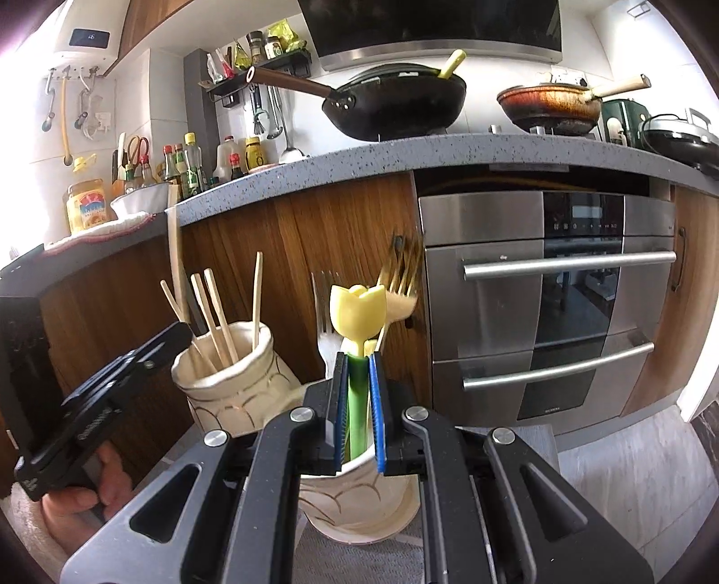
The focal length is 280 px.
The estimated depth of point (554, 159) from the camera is 27.9 cm.
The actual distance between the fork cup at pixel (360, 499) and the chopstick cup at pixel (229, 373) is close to 10.6 cm.
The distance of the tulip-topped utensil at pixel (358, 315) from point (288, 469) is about 7.3 cm.
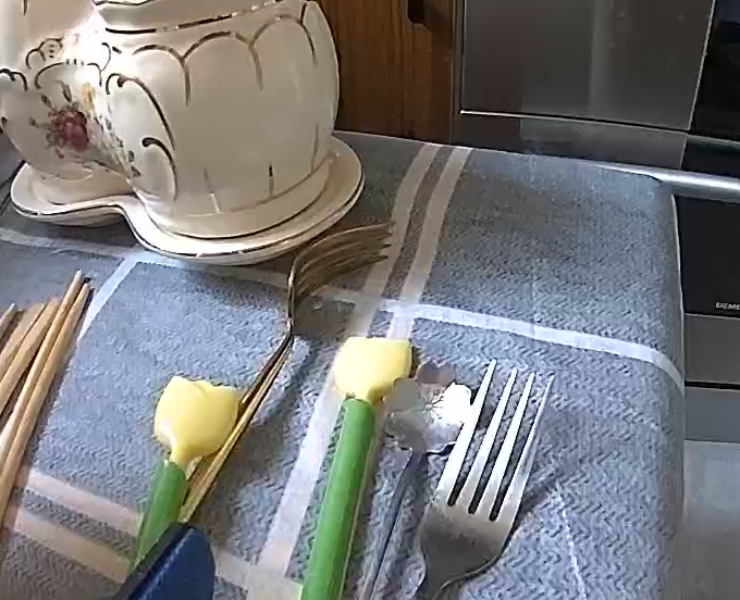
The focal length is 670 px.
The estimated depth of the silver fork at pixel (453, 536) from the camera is 16.9 cm.
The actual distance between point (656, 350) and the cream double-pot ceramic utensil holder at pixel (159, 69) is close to 19.4 cm.
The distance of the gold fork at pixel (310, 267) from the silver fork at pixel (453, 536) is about 12.2 cm.
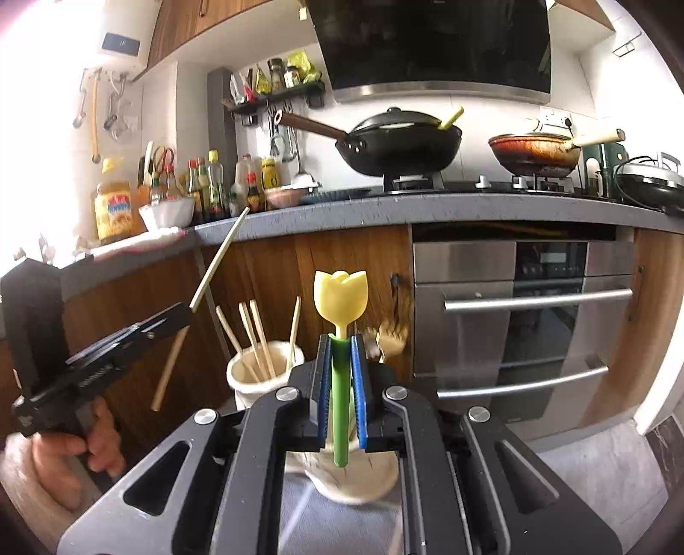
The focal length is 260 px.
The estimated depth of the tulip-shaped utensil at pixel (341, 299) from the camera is 12.0 cm.
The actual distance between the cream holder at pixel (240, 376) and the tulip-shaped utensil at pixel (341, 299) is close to 19.1 cm.
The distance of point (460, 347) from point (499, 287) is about 14.5 cm.
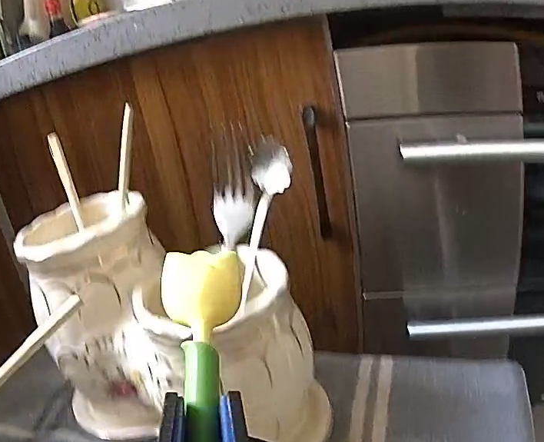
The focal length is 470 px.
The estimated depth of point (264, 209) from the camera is 25.8 cm.
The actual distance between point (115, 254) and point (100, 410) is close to 11.3 cm.
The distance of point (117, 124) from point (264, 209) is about 33.9 cm.
